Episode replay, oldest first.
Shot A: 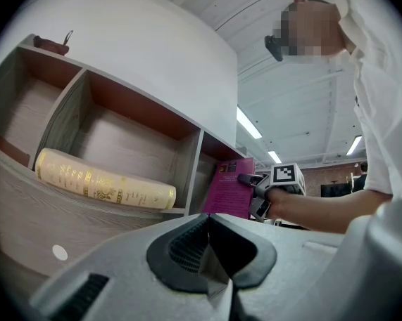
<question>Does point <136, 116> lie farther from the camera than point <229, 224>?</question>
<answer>Yes</answer>
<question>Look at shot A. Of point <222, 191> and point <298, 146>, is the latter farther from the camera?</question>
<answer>Yes</answer>
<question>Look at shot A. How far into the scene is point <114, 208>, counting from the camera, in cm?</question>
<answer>Estimated at 21.4 cm.</answer>
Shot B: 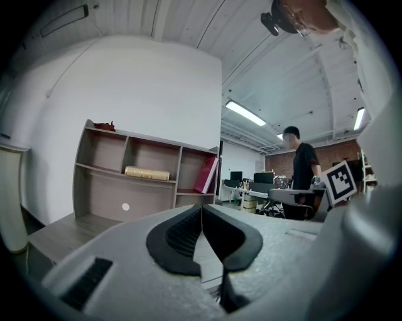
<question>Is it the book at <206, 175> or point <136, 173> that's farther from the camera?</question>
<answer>I'd go with the book at <206, 175>.</answer>
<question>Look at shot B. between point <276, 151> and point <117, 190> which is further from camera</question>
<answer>Point <276, 151>, I'd say.</answer>
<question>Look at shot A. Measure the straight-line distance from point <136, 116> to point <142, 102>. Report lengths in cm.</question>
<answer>Approximately 6.9 cm.</answer>
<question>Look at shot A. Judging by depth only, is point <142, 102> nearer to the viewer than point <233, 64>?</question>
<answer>Yes</answer>
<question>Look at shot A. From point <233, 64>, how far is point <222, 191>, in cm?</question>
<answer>Looks like 123.1 cm.</answer>
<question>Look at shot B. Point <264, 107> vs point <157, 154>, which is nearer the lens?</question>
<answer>It looks like point <157, 154> is nearer.</answer>
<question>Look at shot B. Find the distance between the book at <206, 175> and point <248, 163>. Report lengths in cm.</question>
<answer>About 494.7 cm apart.</answer>
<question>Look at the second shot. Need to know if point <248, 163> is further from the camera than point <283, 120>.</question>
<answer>Yes</answer>
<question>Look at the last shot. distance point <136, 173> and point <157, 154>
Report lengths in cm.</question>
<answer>22.4 cm or so.</answer>
